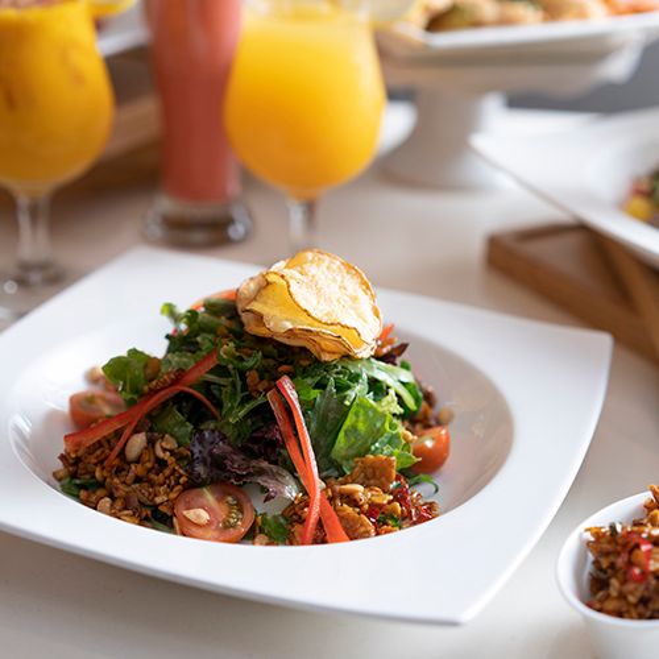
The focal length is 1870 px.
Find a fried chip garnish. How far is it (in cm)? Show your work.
Position in the image: (313, 306)
Edges: (239, 287), (381, 322)
Span in the image = sqrt((381 - 239)**2 + (322 - 287)**2) = 146 px
Actual span ~ 5.6 cm
Depth = focal length * actual span / span in the image = 1870 * 5.6 / 146 = 71.7 cm
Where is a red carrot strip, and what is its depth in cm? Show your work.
Position in the image: (309, 459)
Edges: (287, 376), (313, 541)
Span in the image = sqrt((313 - 287)**2 + (541 - 376)**2) = 167 px
Actual span ~ 6.2 cm
Depth = focal length * actual span / span in the image = 1870 * 6.2 / 167 = 69.4 cm
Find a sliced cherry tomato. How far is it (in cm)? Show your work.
Position in the image: (215, 513)
Edges: (174, 512), (253, 514)
Span in the image = sqrt((253 - 174)**2 + (514 - 512)**2) = 79 px
Actual span ~ 2.9 cm
Depth = focal length * actual span / span in the image = 1870 * 2.9 / 79 = 68.6 cm
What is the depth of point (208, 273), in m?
0.878
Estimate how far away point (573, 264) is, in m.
0.953
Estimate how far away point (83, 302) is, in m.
0.846
